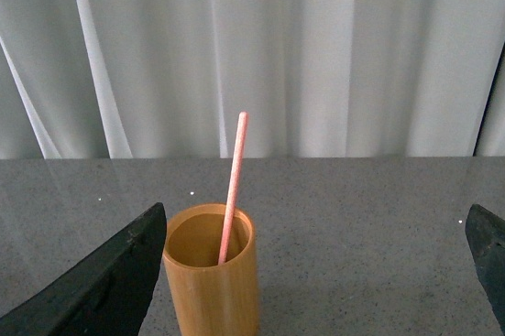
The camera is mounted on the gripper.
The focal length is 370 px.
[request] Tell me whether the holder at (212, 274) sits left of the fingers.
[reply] yes
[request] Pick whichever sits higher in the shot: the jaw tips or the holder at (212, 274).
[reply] the jaw tips
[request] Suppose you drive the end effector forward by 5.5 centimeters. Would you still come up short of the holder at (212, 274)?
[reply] yes
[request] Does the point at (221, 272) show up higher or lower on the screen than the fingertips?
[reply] lower
